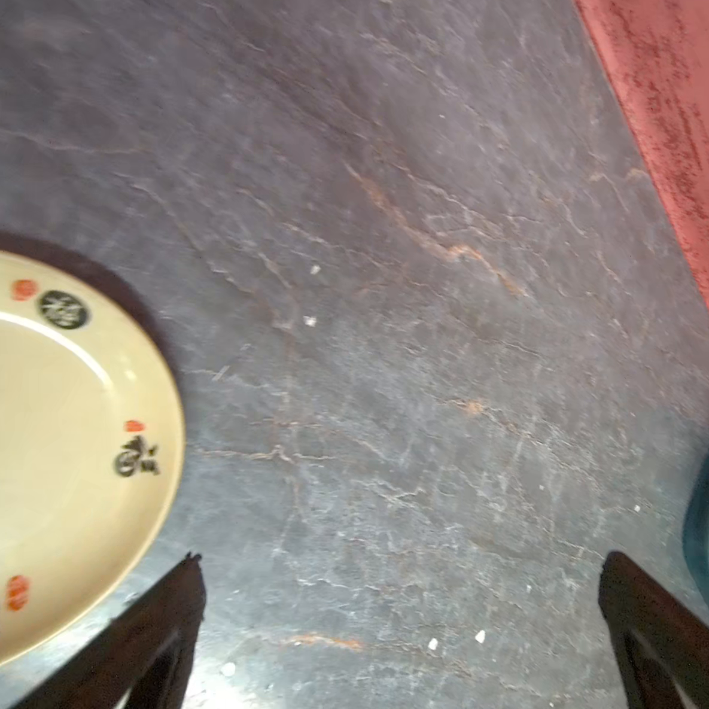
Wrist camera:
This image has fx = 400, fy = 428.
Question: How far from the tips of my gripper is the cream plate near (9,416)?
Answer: The cream plate near (9,416) sits 17.6 cm from the gripper's fingertips.

